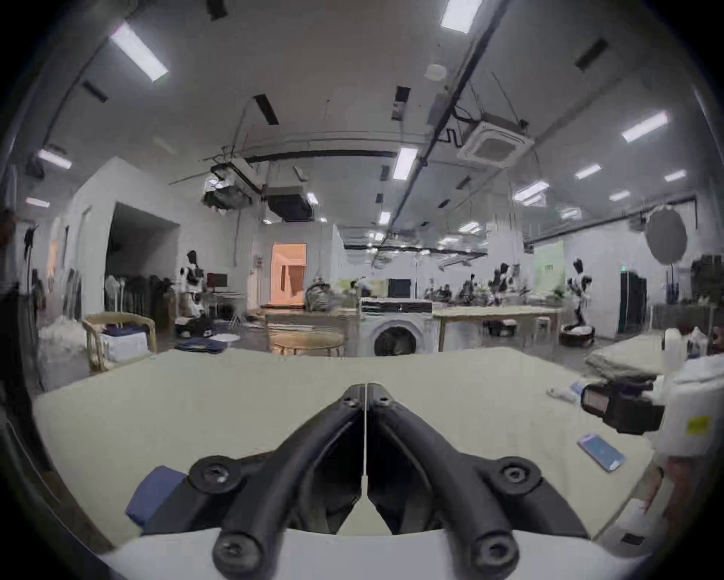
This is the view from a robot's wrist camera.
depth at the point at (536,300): 389.1 centimeters.
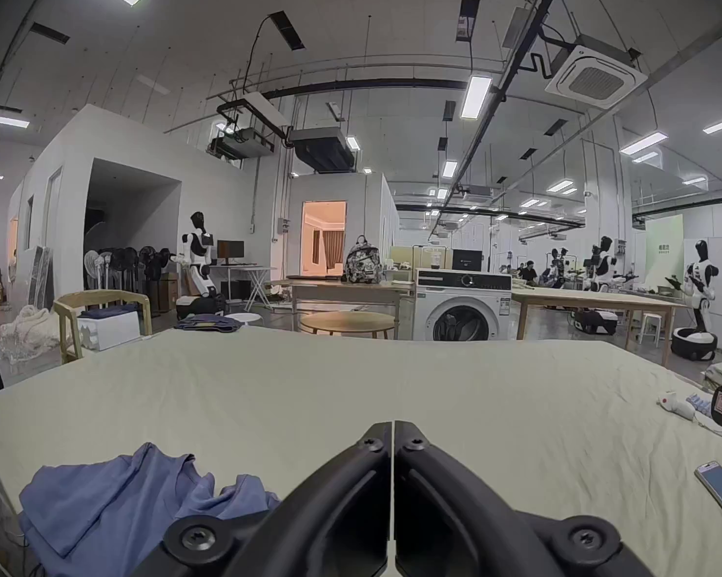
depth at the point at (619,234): 449.1 centimeters.
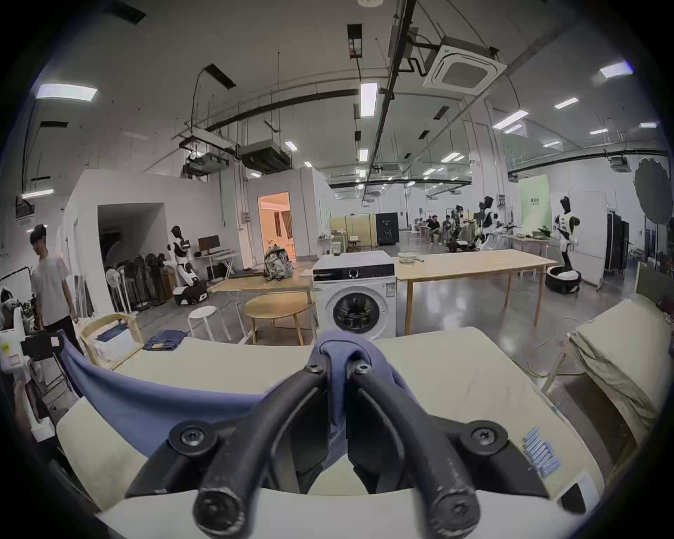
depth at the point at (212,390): 61.9 centimeters.
